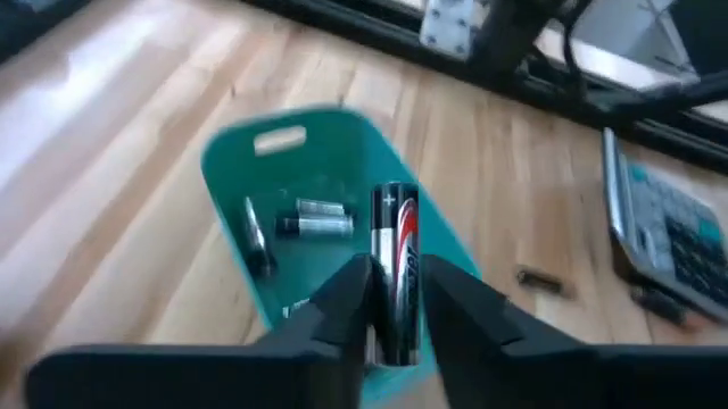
Going 9cm along the direction the fingers point: short of the teal tray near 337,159 still? True or false?
Answer: true
What's the fingertip-to-target distance if the target is the battery near 395,197 in cm? Digits only.
Answer: 2.4
Find the left/right offset of the teal tray relative to the tips of the gripper. Answer in cm. Digits only. Positive means right.
Answer: -3.1
